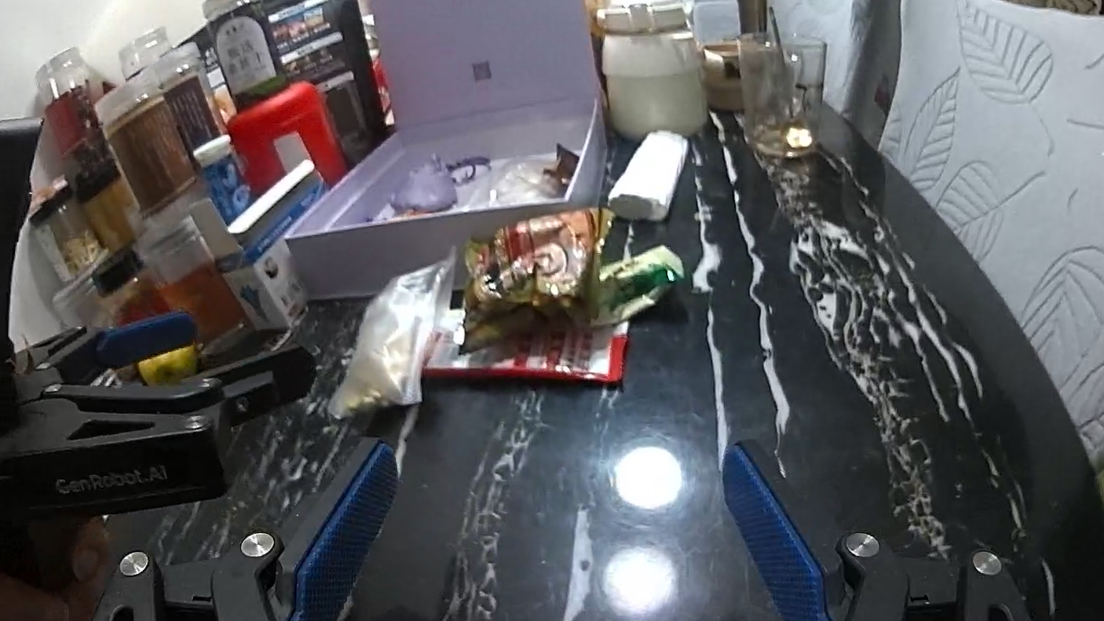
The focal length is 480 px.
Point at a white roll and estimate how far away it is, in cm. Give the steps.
Position in the image: (649, 175)
Edge pixels: (626, 168), (677, 185)
Size in pixels = sqrt((677 - 626)**2 + (185 - 168)**2) = 54 px
Real size ~ 4.3 cm
Distance = focal length * real size / size in pixels = 480 * 4.3 / 54 = 38.2 cm
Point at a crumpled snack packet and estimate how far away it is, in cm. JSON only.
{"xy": [539, 269], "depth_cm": 24.0}
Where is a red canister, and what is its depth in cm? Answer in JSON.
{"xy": [288, 147], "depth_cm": 35.4}
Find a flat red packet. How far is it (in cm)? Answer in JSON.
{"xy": [547, 359], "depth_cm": 24.5}
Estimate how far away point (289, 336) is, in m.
0.32
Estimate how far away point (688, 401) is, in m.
0.22
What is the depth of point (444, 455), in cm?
22.0
